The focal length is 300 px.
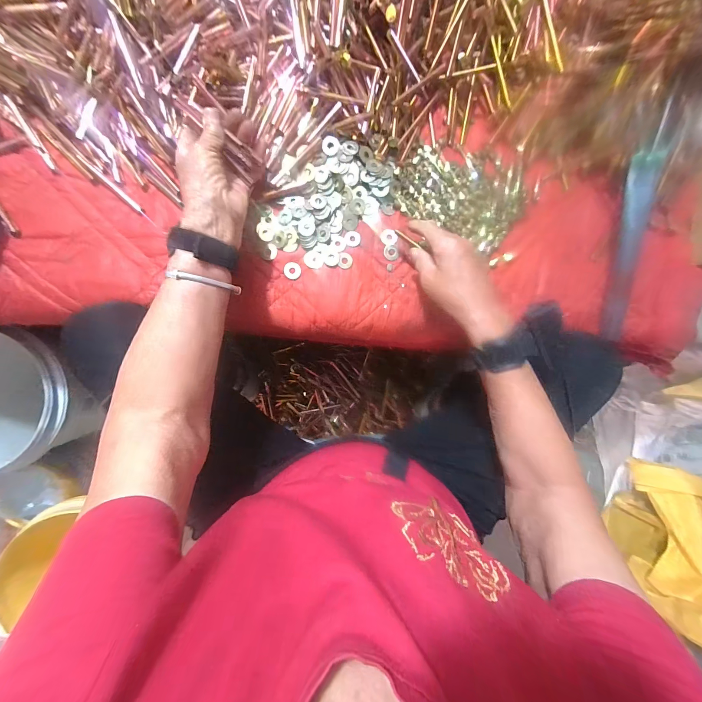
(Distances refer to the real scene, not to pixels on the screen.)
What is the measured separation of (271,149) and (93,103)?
215 mm

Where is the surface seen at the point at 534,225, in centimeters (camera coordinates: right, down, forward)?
(26.7, -18.2, 43.6)

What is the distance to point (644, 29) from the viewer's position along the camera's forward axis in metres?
0.364

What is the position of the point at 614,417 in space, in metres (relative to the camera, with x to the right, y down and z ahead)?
(0.802, 0.203, 0.914)

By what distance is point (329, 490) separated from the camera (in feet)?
1.066

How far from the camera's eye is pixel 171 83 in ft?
1.209

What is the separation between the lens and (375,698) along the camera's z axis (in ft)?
0.490

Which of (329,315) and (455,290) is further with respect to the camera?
(329,315)

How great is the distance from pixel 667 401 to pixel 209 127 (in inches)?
47.68

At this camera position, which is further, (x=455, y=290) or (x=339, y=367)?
(x=339, y=367)

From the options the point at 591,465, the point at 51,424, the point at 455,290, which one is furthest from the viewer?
the point at 591,465

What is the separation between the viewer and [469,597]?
207 mm

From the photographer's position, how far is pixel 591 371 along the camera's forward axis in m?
0.370

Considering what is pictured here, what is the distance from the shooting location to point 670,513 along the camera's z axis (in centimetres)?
76.8

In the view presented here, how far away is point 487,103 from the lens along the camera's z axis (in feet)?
1.440

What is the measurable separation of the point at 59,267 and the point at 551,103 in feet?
2.259

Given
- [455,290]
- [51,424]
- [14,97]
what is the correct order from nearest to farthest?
1. [455,290]
2. [14,97]
3. [51,424]

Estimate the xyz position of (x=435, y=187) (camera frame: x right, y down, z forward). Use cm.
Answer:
(11.8, -22.8, 41.9)

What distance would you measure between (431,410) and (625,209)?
1.759 feet

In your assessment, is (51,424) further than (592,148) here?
Yes

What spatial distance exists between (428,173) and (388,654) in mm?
491

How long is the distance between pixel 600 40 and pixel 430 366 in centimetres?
60.0

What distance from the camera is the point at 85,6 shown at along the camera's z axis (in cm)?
35.2
